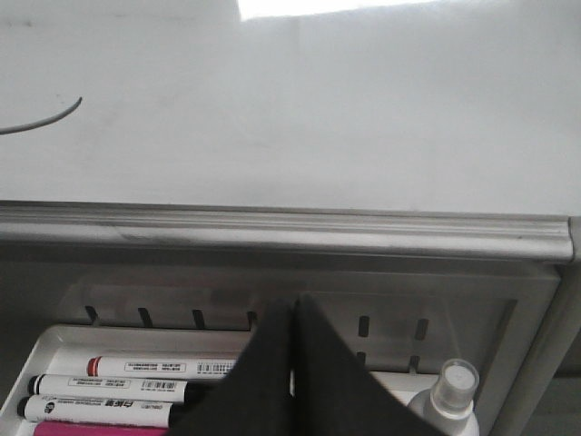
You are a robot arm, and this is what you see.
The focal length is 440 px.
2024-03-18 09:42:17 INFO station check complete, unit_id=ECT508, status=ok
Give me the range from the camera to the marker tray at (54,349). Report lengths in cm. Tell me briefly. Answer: 32.7 cm.
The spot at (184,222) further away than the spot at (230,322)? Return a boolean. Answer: False
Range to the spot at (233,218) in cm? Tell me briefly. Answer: 21.1 cm, roughly.
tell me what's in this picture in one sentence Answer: a dark, blurry gripper is in front of a white board with a metal edge, and below it is a white tray with some markers and a white and grey cylindrical object.
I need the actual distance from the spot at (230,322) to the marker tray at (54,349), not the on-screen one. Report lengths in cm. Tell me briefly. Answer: The distance is about 12.9 cm.
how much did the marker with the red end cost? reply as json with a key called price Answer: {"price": "can't tell from the photo"}
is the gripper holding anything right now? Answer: it doesn't seem to be holding anything that i can make out.
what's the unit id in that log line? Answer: it's ECT508
